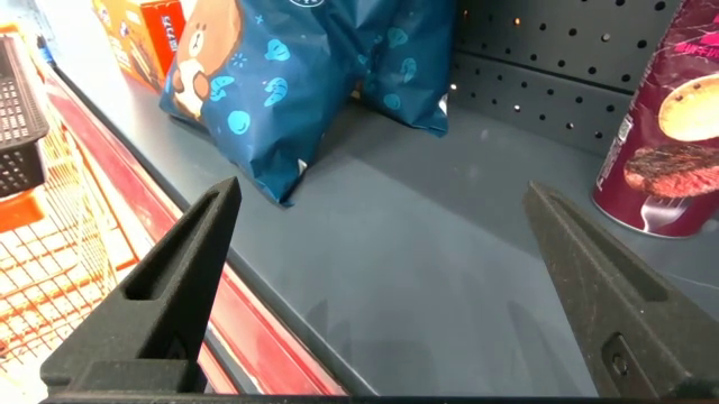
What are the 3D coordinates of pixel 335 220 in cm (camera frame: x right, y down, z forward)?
(-1.7, 1.4, 26.5)

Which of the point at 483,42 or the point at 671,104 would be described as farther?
the point at 483,42

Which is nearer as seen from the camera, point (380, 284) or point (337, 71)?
point (380, 284)

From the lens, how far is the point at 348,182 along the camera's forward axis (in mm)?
300

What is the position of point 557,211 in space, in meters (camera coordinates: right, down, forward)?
(0.056, 0.003, 0.104)

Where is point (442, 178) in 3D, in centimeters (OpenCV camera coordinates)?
(6.7, -1.8, 29.9)

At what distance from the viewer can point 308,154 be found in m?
0.310

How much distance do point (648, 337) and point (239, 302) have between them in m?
0.211

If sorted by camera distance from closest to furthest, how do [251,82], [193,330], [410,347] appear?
[193,330] < [410,347] < [251,82]

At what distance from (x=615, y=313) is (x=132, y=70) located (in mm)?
542

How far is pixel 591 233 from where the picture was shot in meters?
0.096

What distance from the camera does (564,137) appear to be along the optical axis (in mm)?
359

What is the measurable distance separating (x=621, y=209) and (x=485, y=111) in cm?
17.1

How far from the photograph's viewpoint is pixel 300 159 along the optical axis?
305mm

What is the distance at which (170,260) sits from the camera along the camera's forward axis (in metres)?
0.087

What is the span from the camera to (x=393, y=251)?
244 mm

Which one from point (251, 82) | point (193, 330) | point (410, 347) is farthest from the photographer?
point (251, 82)

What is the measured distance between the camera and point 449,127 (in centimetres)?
35.9

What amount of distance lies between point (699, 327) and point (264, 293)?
19.7 cm

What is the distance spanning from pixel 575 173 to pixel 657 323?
0.907 feet

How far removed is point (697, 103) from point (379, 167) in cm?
20.8

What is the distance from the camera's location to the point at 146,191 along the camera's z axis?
0.290m

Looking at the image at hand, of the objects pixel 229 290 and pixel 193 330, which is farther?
pixel 229 290
